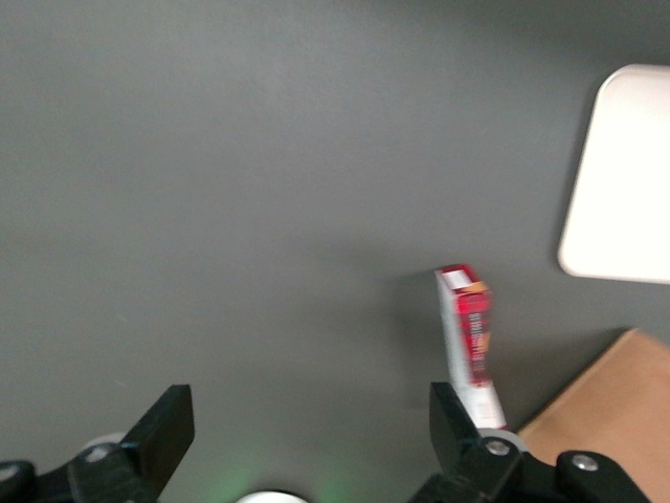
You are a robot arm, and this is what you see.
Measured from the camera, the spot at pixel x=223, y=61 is 494 mm away.
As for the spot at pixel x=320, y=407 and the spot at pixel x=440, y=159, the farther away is the spot at pixel x=320, y=407.
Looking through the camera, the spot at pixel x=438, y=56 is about 492 mm away.
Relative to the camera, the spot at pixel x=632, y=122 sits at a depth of 510 mm.
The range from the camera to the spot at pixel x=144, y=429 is 117 mm.
